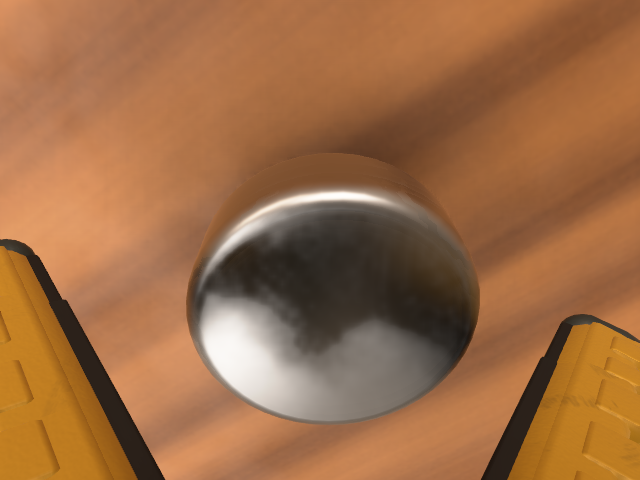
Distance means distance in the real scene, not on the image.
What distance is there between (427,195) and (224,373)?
0.182ft

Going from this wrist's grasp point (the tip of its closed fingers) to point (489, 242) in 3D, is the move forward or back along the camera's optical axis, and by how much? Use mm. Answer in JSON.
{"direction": "forward", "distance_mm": 33}

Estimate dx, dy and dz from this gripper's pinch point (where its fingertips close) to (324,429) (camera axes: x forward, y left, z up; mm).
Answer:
(68, -5, -48)

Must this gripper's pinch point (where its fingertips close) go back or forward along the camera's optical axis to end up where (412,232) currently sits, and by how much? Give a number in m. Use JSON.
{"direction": "back", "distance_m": 0.026}

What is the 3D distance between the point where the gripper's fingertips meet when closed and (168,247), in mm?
55

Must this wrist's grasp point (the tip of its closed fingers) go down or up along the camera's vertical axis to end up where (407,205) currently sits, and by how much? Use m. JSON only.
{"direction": "up", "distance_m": 0.028}

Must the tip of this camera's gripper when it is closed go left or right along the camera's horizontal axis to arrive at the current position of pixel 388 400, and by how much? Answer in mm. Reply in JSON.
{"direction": "right", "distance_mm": 19}

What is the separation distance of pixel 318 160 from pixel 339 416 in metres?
0.057

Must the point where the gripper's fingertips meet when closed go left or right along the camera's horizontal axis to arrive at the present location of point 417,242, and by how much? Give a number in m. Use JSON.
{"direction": "right", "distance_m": 0.021}

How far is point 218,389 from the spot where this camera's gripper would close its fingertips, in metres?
0.072

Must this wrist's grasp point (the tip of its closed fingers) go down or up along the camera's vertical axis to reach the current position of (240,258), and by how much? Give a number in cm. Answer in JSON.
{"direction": "up", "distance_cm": 1.8}

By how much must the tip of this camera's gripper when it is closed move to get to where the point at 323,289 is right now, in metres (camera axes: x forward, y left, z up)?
(-0.021, -0.004, 0.012)

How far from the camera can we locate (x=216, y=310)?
0.097 m

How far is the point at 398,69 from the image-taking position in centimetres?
12.5

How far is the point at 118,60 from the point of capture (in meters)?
0.122

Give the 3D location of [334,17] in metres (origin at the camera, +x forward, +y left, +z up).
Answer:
(0.119, -0.003, 0.053)

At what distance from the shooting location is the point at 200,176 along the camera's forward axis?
137 millimetres

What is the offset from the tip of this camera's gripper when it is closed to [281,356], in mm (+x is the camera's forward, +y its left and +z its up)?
(-13, 4, -2)

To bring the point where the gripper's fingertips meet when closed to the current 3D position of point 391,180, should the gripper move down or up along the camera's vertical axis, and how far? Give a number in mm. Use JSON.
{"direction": "up", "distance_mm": 33}

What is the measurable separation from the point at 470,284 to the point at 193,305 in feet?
0.176
